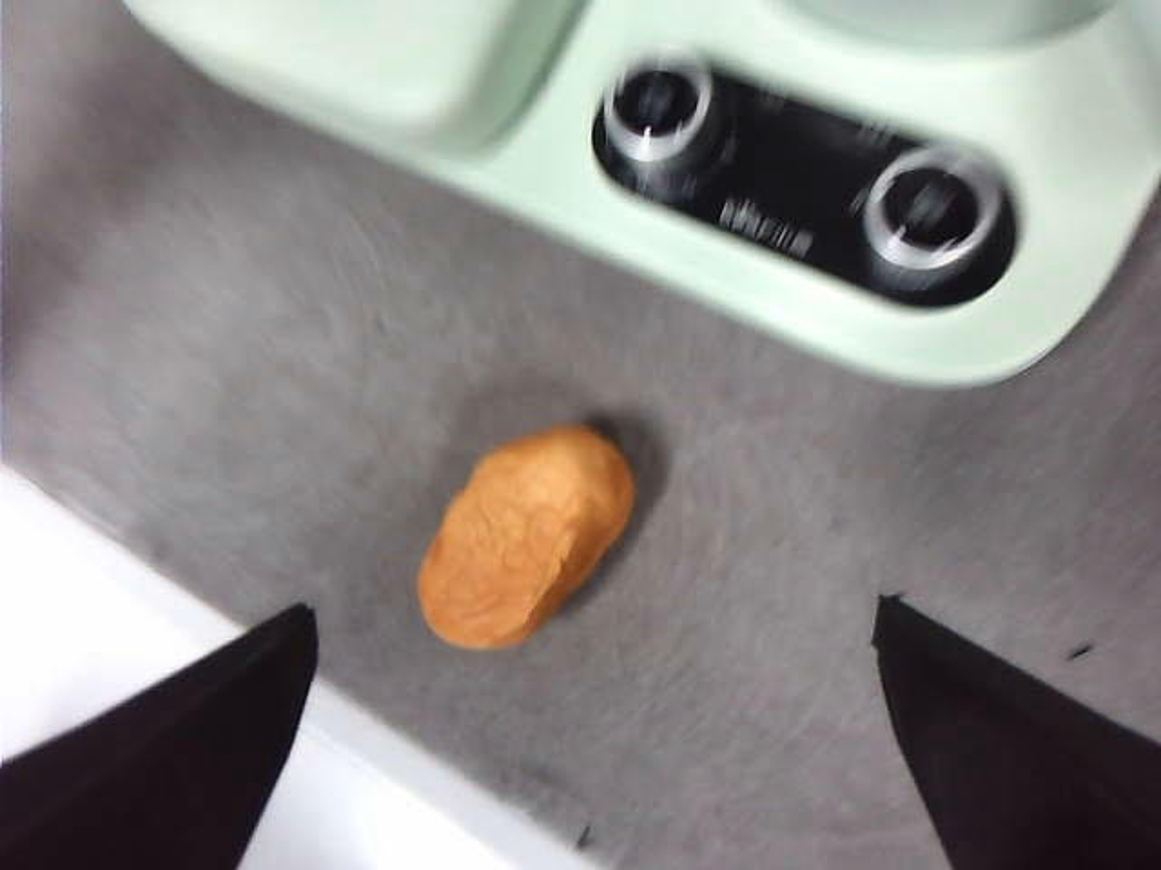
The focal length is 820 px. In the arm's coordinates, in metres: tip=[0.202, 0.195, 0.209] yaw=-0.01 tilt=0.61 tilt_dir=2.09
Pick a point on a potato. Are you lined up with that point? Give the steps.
Potato: at (526, 537)
Spot straight below the gripper: (762, 583)
Error right in the picture ~ -0.071 m
Error up in the picture ~ 0.015 m
Picture right, in the arm's axes = (cos(yaw), sin(yaw)) = (cos(-0.01), sin(-0.01)) = (1.000, -0.010)
Picture up, in the arm's axes = (-sin(yaw), cos(yaw)) = (0.010, 1.000)
Move = error right * picture right + error up * picture up = -0.071 * (1.000, -0.010) + 0.015 * (0.010, 1.000) = (-0.071, 0.016) m
New position = tip + move = (0.202, 0.195) + (-0.071, 0.016) = (0.131, 0.211) m
Length of the move = sqrt((-0.071)**2 + 0.016**2) = 0.073 m
Lined up (within 0.02 m)? 0.073 >= 0.02, so no
